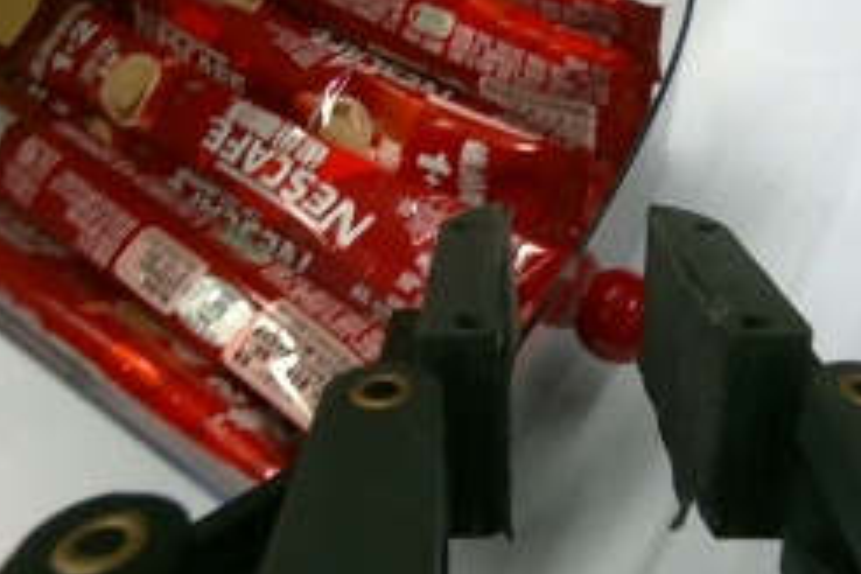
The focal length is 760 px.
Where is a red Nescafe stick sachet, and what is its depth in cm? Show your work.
Position in the image: (8, 260)
Edges: (25, 322), (74, 257)
Apparent size = sqrt((74 - 25)^2 + (322 - 257)^2) = 81 px
Physical size ≈ 1.4 cm
Depth = focal length * physical size / apparent size = 760 * 1.4 / 81 = 13.1 cm
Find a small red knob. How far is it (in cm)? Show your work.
Position in the image: (607, 316)
Edges: (609, 271), (609, 362)
Apparent size = 362 - 271 = 91 px
Physical size ≈ 1.5 cm
Depth = focal length * physical size / apparent size = 760 * 1.5 / 91 = 12.5 cm
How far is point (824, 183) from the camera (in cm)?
17.6
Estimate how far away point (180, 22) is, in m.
0.16
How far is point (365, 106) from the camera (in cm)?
14.3
